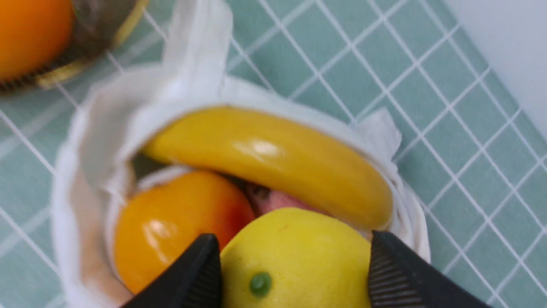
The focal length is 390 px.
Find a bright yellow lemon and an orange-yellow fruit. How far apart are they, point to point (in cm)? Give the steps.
Bright yellow lemon: pixel (295, 260), depth ≈ 10.1 cm
Orange-yellow fruit: pixel (175, 222), depth ≈ 18.8 cm
Offset across the image ≈ 5.3 cm
Depth offset = 18.8 - 10.1 = 8.7 cm
Total distance = √(offset across the image² + depth offset²) = √(5.3² + 8.7²) = 10.2 cm
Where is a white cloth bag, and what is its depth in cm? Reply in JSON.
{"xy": [85, 170], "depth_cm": 20.2}
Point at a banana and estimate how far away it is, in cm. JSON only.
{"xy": [273, 158], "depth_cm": 18.9}
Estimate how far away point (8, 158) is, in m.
0.238
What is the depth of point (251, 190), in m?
0.218
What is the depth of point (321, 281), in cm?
9.7
